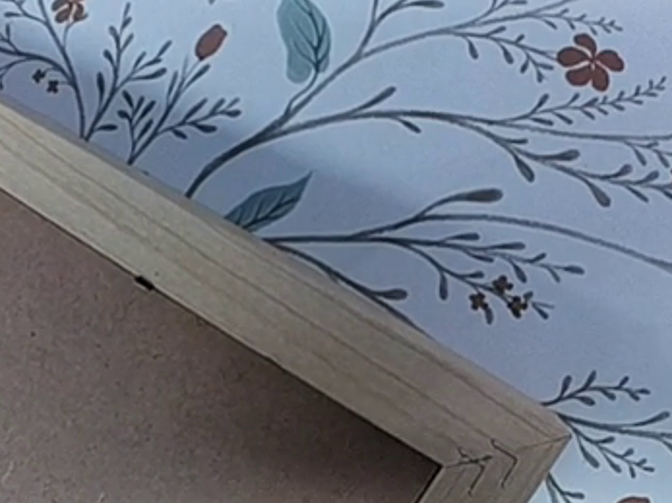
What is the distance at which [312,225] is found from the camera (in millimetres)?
153

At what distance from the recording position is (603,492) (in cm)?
13.6

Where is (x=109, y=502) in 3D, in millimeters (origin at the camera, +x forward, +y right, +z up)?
(135, -51, -56)

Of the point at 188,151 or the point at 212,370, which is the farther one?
the point at 188,151

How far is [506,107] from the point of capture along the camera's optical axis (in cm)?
14.6

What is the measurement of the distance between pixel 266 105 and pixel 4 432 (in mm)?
102

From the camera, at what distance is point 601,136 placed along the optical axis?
142 mm

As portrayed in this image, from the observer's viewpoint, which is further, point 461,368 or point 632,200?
point 632,200

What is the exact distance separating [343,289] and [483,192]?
0.04 meters

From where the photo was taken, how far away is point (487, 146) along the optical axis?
147 mm

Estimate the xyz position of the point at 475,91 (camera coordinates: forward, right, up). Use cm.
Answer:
(14.8, 3.2, 3.7)

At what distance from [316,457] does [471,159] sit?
0.07 metres

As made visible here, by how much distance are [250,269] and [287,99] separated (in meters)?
0.05

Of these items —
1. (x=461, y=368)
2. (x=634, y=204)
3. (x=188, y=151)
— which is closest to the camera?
(x=461, y=368)

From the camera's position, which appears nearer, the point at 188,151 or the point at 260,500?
the point at 260,500

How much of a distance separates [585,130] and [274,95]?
0.241 ft

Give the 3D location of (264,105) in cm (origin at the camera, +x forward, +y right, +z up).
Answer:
(15.7, -1.7, 3.5)

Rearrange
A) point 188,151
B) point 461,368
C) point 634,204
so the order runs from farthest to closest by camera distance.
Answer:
point 188,151 > point 634,204 > point 461,368

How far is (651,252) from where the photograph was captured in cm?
13.8

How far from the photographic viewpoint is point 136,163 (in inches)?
6.38

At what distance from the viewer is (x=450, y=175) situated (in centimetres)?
14.8

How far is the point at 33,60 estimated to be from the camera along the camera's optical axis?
171mm

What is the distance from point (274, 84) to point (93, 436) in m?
0.09
